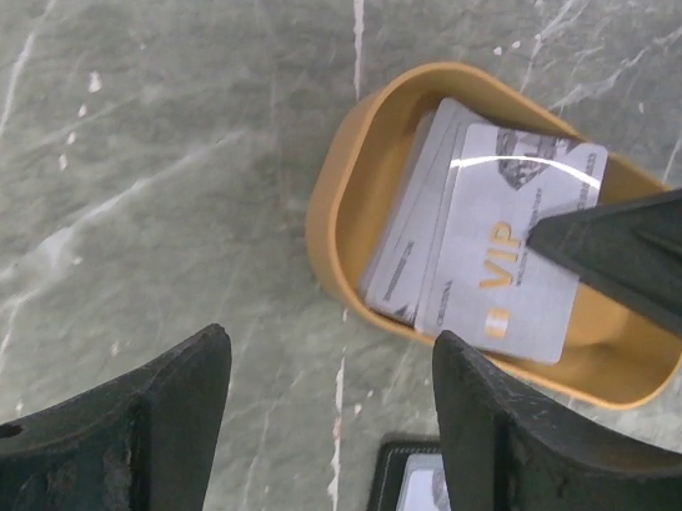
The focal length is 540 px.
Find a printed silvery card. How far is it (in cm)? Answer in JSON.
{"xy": [395, 286], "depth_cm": 20.9}
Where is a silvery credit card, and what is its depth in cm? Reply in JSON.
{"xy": [527, 174], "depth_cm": 20.5}
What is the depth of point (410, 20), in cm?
23.2
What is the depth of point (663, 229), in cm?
19.0
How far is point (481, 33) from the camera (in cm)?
24.5
